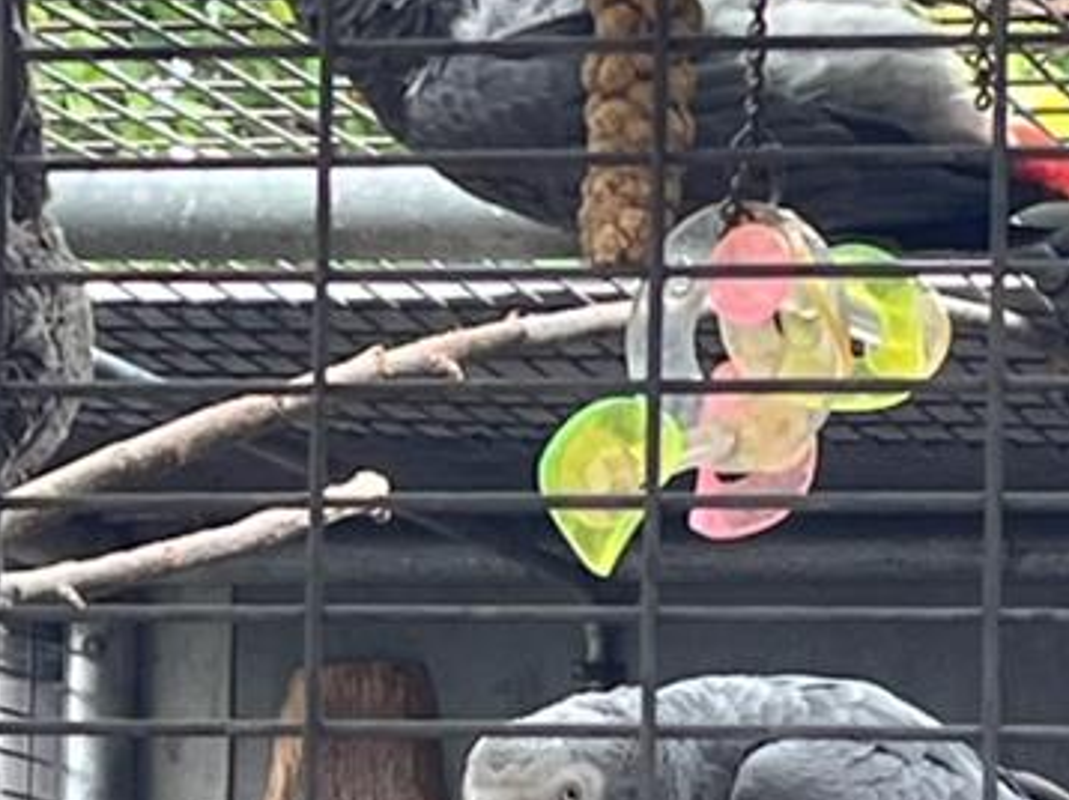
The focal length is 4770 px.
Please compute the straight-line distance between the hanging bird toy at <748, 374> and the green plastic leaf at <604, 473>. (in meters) Approximately 0.054 m.
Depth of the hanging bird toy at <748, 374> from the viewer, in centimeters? Approximately 147.1 cm.
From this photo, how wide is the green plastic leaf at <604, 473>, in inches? Approximately 2.1 in.
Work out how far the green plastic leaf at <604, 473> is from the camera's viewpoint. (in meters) Approximately 1.477 m.
